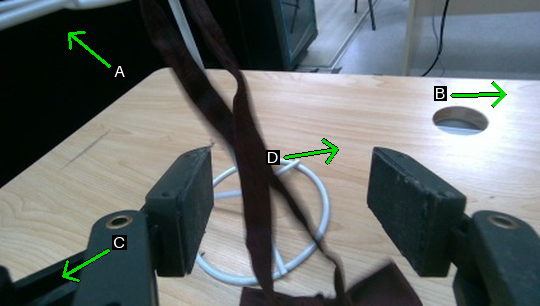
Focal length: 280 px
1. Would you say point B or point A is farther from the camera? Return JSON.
{"value": "point A"}
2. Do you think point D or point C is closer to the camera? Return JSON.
{"value": "point C"}
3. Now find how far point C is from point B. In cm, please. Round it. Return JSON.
{"value_cm": 40}
